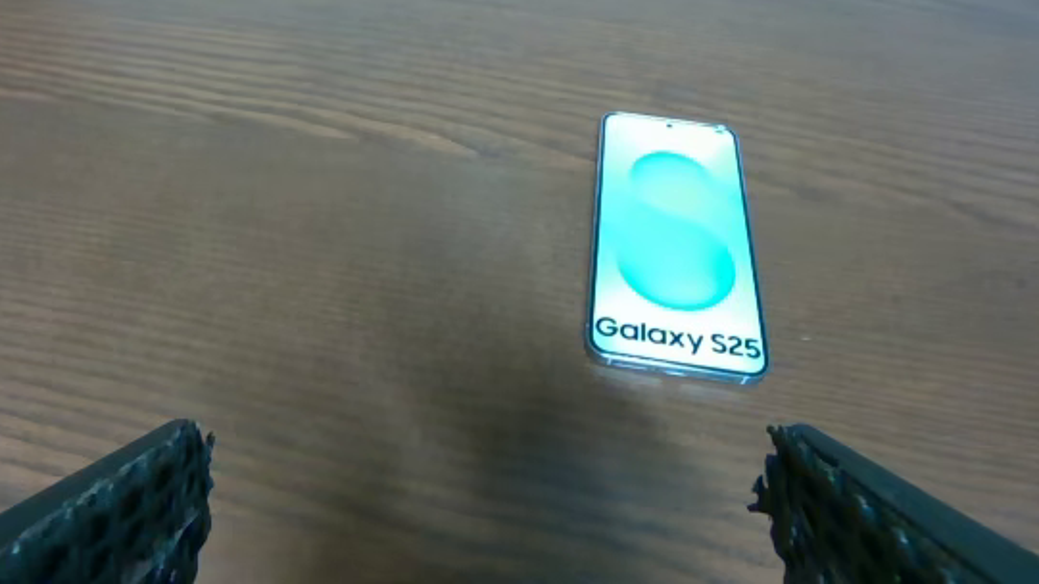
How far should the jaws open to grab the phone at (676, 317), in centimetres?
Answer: About 6.9cm
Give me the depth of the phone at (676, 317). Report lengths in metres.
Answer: About 0.246m
